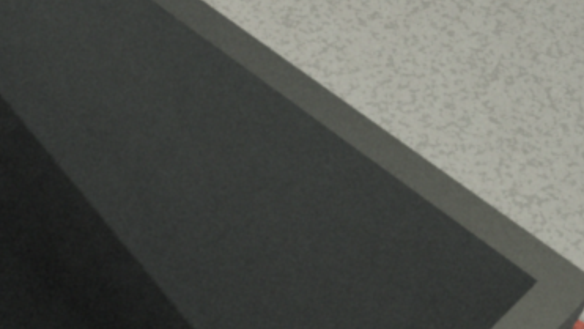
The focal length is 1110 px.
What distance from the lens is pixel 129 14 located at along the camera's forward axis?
349mm

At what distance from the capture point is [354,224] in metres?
0.326

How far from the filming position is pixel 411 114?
6.034ft

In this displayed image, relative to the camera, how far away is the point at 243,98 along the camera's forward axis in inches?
13.04

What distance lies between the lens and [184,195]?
1.266 ft
